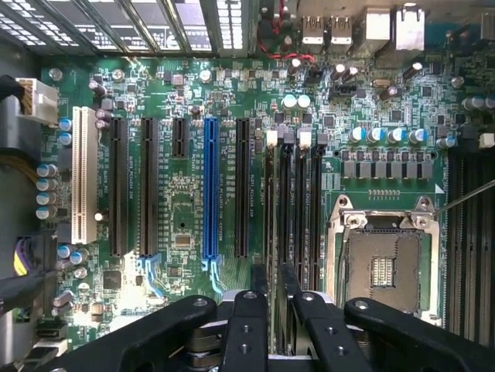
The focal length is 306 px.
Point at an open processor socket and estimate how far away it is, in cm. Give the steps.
Pixel: (383, 267)
Edges: (327, 258), (438, 260)
Size in the image = sqrt((438 - 327)^2 + (260 - 258)^2) = 111 px
True size ≈ 7.6 cm
Distance = focal length * true size / size in the image = 306 * 7.6 / 111 = 21.0 cm
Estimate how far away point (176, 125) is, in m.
0.19
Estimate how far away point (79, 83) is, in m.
0.20
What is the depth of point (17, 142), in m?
0.19
